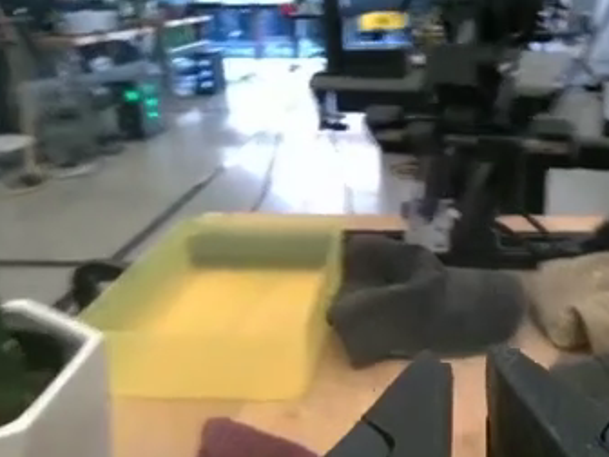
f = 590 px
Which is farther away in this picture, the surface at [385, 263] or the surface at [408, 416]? The surface at [385, 263]
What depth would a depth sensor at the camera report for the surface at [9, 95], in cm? 432.3 centimetres
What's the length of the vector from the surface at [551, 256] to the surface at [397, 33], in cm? 65.2 centimetres
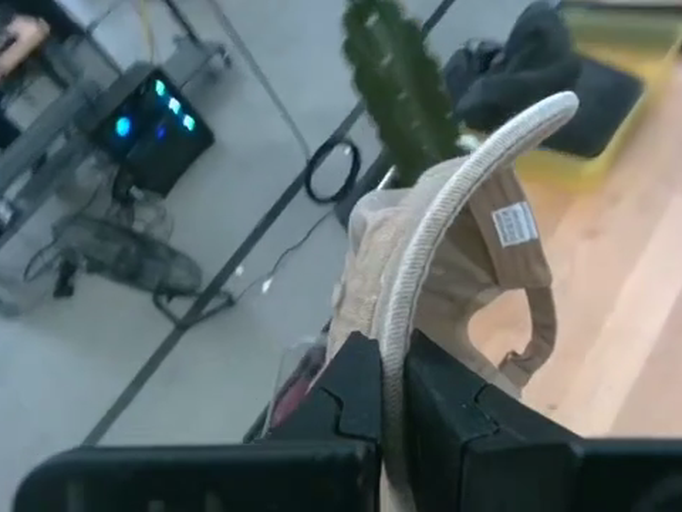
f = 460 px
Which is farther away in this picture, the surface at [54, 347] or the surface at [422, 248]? The surface at [54, 347]
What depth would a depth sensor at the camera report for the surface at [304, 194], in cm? 202.4 centimetres
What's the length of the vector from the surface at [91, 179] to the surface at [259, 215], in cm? 121.1 centimetres
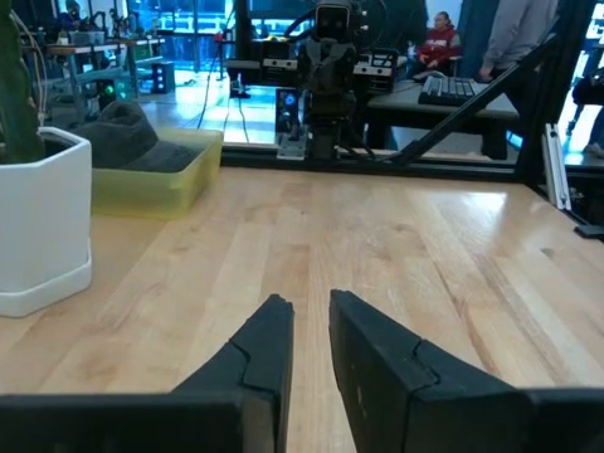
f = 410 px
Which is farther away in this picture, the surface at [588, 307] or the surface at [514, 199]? The surface at [514, 199]
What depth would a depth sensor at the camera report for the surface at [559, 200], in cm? 67.0 centimetres
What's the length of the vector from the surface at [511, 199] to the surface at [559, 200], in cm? 6.7 centimetres
